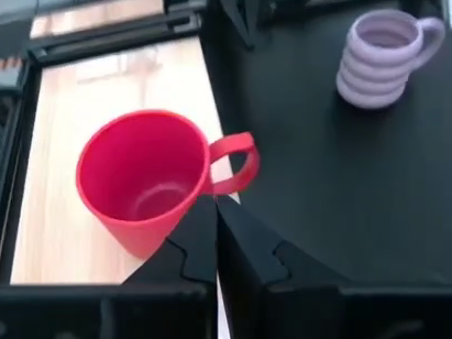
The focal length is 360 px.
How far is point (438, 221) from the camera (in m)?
0.40
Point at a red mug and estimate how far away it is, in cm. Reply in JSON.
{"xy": [149, 154], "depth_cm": 27.0}
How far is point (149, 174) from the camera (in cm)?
28.6
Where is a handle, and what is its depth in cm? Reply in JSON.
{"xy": [239, 142], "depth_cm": 22.9}
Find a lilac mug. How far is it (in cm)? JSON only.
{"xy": [393, 41], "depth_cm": 45.5}
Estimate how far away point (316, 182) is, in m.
0.45
